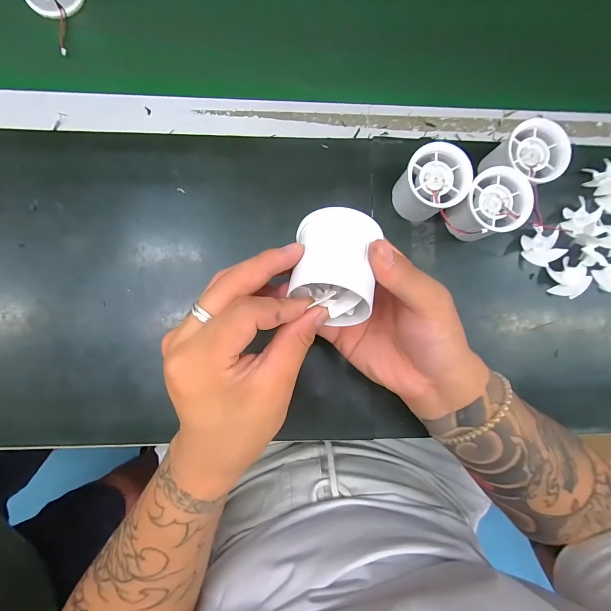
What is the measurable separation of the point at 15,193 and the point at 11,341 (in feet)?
0.464

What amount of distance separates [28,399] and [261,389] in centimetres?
26.5

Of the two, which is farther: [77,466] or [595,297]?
[77,466]

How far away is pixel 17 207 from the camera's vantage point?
30.2 centimetres

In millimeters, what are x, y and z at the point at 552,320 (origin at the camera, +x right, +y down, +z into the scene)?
(254, 16, 326)

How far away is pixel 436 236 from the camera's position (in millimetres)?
324

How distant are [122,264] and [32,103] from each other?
0.180 metres

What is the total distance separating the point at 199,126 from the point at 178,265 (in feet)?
0.458

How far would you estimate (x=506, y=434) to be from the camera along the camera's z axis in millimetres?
237

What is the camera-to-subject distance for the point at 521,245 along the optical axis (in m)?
0.320

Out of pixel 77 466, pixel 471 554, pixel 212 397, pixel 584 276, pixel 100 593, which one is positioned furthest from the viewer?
pixel 77 466

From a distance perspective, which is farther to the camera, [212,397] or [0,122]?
[0,122]

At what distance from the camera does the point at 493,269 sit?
12.99 inches

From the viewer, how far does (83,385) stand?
0.972 ft

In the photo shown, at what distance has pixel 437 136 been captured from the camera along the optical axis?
0.327 meters

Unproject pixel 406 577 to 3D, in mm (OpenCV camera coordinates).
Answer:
(80, 214, 249)

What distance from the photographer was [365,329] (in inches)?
9.50

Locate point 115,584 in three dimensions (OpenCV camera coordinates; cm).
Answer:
(-12.9, 18.9, 21.4)

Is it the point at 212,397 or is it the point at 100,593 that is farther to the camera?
the point at 100,593

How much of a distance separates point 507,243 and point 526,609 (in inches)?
11.67

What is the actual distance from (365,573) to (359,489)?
102 mm

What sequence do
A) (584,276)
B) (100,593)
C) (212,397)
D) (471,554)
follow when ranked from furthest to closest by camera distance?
(584,276) > (471,554) > (100,593) > (212,397)

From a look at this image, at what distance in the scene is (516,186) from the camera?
280 mm
